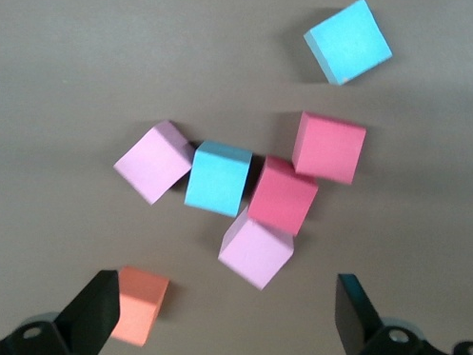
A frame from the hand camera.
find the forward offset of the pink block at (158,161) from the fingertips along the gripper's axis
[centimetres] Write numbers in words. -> Twenty-three centimetres
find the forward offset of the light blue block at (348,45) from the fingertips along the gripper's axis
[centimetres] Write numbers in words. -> Twenty-one centimetres
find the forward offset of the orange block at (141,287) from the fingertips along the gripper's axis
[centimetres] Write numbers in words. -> Twenty-eight centimetres
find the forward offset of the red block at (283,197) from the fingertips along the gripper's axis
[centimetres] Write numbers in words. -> Twenty-three centimetres
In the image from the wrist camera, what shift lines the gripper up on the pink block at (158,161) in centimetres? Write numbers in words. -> Left by nine centimetres, up by three centimetres
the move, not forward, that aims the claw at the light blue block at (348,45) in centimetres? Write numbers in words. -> Right by ten centimetres, up by fifteen centimetres
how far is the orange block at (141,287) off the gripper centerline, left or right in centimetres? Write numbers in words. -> Left by thirteen centimetres
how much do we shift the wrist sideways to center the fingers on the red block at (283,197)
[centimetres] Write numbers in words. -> Right by four centimetres
